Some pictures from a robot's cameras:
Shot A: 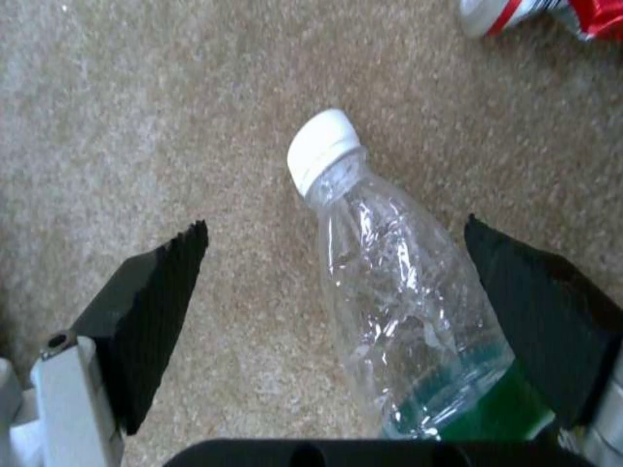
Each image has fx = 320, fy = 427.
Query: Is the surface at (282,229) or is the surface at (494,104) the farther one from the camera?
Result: For the surface at (282,229) versus the surface at (494,104), the deeper object is the surface at (282,229).
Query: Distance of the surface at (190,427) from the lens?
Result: The estimated depth of the surface at (190,427) from the camera is 200 mm.
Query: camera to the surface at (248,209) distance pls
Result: The camera depth at the surface at (248,209) is 188 mm.
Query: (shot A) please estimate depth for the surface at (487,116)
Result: The depth of the surface at (487,116) is 153 mm.
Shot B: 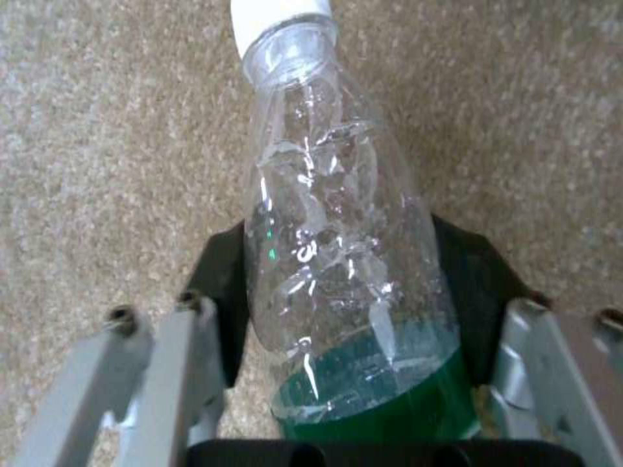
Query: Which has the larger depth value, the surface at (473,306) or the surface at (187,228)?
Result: In terms of distance to the camera, between the surface at (473,306) and the surface at (187,228) the larger belongs to the surface at (187,228).
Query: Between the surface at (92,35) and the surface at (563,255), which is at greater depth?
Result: Depth comparison of the surface at (92,35) and the surface at (563,255): the farther is the surface at (92,35).
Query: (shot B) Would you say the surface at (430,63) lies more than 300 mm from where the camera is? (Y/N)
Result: N
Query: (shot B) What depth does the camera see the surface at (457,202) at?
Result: The camera depth at the surface at (457,202) is 127 mm.
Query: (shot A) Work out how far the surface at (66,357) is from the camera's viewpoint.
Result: The range from the camera to the surface at (66,357) is 66 mm.
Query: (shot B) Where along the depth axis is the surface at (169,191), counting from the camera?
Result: The distance between the camera and the surface at (169,191) comes out to 140 mm.
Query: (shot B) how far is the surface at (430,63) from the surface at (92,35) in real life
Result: Going straight from the surface at (92,35) to the surface at (430,63) covers 149 mm.
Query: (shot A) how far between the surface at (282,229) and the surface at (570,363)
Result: Going straight from the surface at (282,229) to the surface at (570,363) covers 134 mm.
